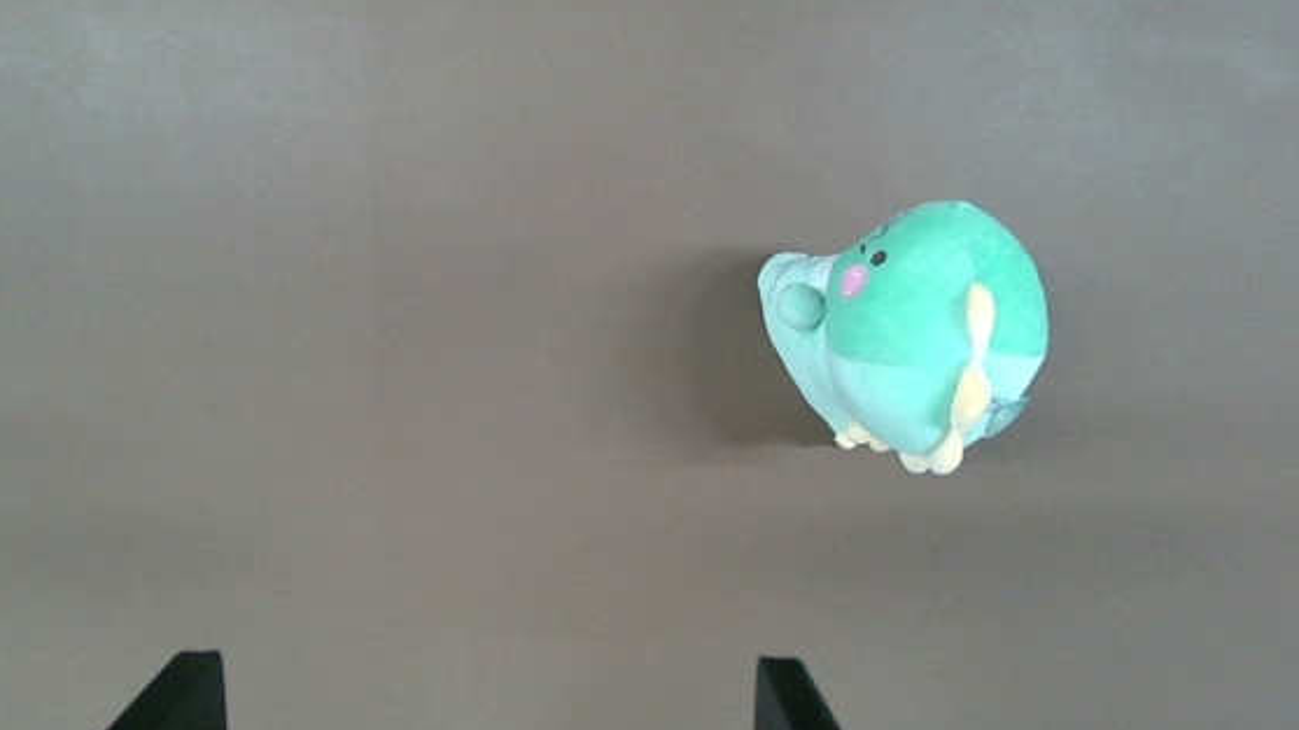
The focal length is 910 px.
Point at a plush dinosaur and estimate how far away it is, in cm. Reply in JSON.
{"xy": [913, 334], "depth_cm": 42.0}
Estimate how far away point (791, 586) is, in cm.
62.3
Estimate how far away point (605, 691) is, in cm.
63.7
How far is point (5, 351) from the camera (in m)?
0.60
